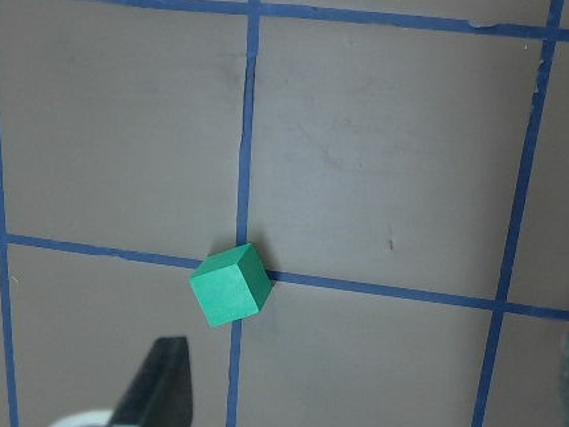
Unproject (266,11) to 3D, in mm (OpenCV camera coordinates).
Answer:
(-15, -167, 509)

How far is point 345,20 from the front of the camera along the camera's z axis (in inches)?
19.60

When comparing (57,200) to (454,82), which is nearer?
(454,82)

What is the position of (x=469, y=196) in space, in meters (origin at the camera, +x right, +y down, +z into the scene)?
(0.159, -0.015, 0.521)

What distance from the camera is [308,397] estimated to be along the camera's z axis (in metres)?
0.62

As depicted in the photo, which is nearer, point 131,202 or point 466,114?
point 466,114

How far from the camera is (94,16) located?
54.1 centimetres

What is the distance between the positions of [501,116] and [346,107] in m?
0.13

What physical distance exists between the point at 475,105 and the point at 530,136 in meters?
0.05

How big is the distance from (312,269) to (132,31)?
0.862ft

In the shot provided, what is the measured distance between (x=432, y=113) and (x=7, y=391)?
535 millimetres

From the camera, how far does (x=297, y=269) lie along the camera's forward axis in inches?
22.67

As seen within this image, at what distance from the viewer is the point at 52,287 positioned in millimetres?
638

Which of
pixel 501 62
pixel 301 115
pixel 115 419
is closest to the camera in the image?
pixel 115 419

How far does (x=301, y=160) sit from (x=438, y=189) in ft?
0.40

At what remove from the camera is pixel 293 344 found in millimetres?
601

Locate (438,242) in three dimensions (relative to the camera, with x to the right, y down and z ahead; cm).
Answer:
(13.7, 2.6, 53.9)

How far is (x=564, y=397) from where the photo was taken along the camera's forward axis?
0.458 ft

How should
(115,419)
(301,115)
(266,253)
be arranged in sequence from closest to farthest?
(115,419) → (301,115) → (266,253)

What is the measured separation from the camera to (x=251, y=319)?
0.60 m

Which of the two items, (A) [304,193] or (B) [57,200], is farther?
(B) [57,200]

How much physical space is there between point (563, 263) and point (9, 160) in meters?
0.52

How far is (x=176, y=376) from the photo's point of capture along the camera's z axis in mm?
135
